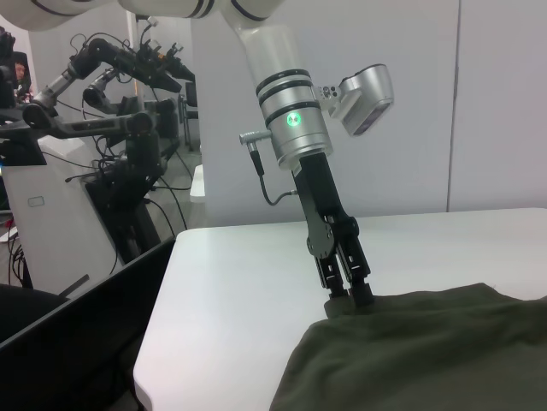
The spot at (242, 148) and the spot at (161, 234) differ in depth, and the closer of them is the spot at (242, 148).
The spot at (417, 221) is at a depth of 32.0 in.
Looking through the camera, the spot at (526, 339) is about 17.7 in away.
In camera coordinates, the spot at (121, 295) has a depth of 27.1 in.
The actual distance between the spot at (526, 339) and the spot at (108, 137) is close to 57.6 in.
Seen from the camera, the spot at (215, 312) lies at a depth of 21.9 in.
The straight-line distance between the spot at (215, 312) and the spot at (242, 148) is 13.7 in.
In this image, the depth of the spot at (108, 137) is roughly 65.3 in.
